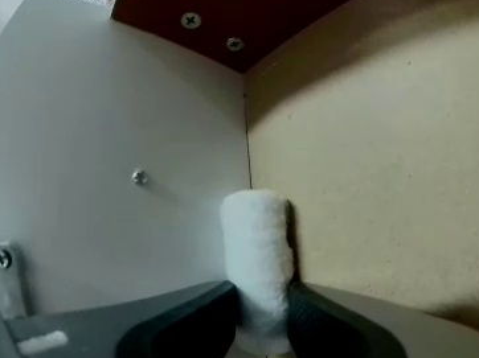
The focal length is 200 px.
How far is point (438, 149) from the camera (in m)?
0.066
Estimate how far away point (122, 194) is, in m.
0.091
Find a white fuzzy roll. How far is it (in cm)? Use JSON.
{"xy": [254, 215], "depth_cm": 10.2}
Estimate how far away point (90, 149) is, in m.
0.082
